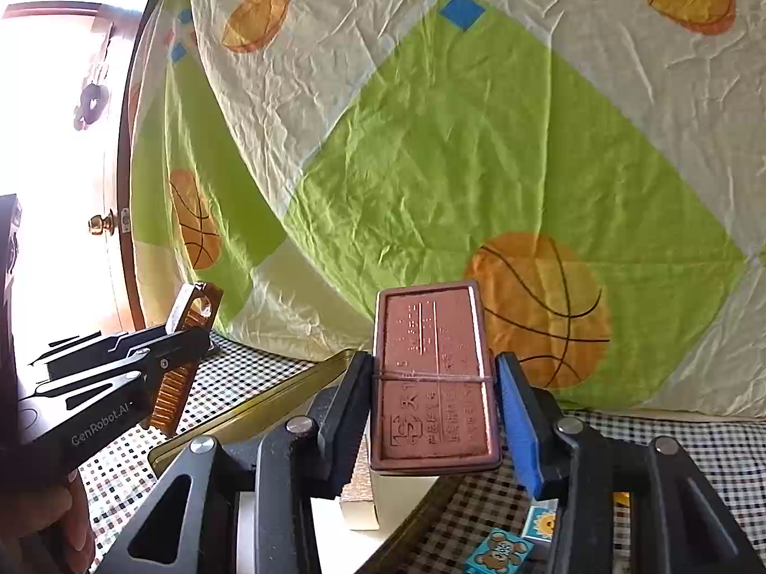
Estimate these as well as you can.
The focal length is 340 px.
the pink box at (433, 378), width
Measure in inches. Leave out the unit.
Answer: 1.6
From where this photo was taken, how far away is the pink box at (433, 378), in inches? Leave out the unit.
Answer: 4.3
